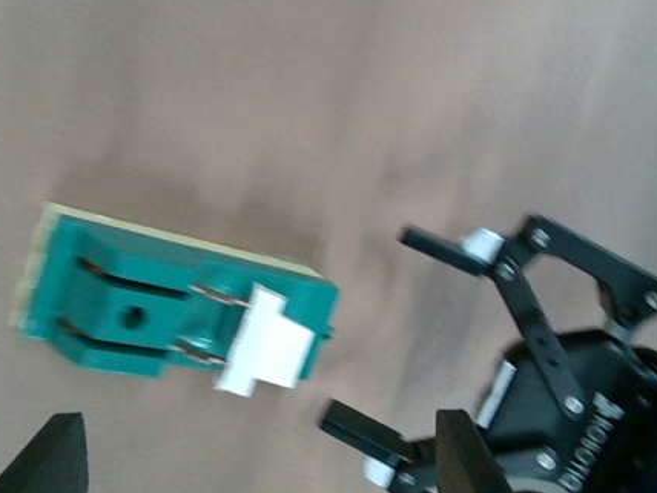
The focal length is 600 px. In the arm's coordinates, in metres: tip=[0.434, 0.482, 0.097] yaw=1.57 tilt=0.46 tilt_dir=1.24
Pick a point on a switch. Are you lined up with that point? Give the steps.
Switch: at (158, 304)
Going straight down, the gripper lands at: (196, 326)
Gap right in the image ~ -0.016 m
Gap up in the image ~ 0.017 m
Image right, in the arm's axes = (cos(yaw), sin(yaw)) = (cos(1.57), sin(1.57)) = (0.001, 1.000)
Image up, in the arm's axes = (-sin(yaw), cos(yaw)) = (-1.000, 0.001)
Move = gap right * image right + gap up * image up = -0.016 * (0.001, 1.000) + 0.017 * (-1.000, 0.001) = (-0.017, -0.016) m
Goal = tip + move = (0.434, 0.482) + (-0.017, -0.016) = (0.417, 0.466) m
Length of the move = sqrt((-0.017)**2 + (-0.016)**2) = 0.023 m
Lined up (within 0.02 m)? 0.023 >= 0.02, so no
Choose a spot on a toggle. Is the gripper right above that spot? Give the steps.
Toggle: at (263, 350)
Going straight down, the gripper lands at: (196, 326)
Gap right in the image ~ 0.027 m
Gap up in the image ~ -0.019 m
Image right, in the arm's axes = (cos(yaw), sin(yaw)) = (cos(1.57), sin(1.57)) = (0.001, 1.000)
Image up, in the arm's axes = (-sin(yaw), cos(yaw)) = (-1.000, 0.001)
Move = gap right * image right + gap up * image up = 0.027 * (0.001, 1.000) + (-0.019) * (-1.000, 0.001) = (0.019, 0.027) m
Goal = tip + move = (0.434, 0.482) + (0.019, 0.027) = (0.453, 0.509) m
Length of the move = sqrt(0.019**2 + 0.027**2) = 0.033 m
Lined up (within 0.02 m)? 0.033 >= 0.02, so no
